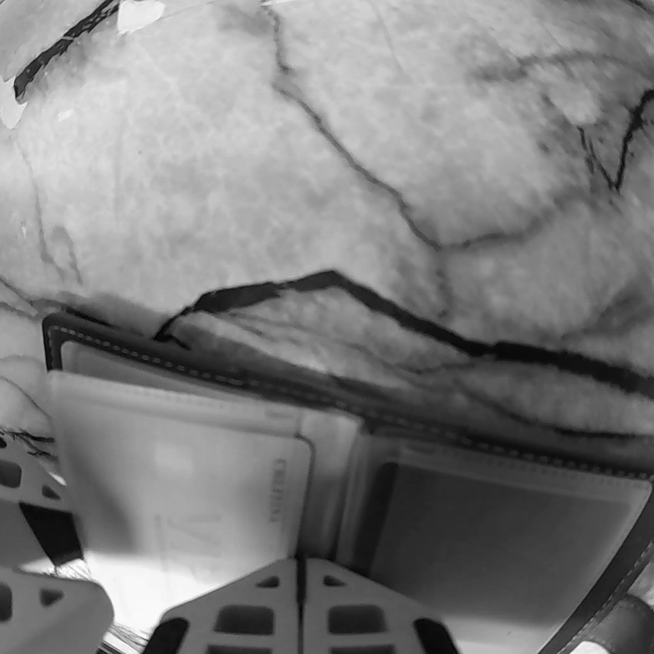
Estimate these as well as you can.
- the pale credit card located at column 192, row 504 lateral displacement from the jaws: 2.6 cm left
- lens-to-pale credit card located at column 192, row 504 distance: 8.4 cm
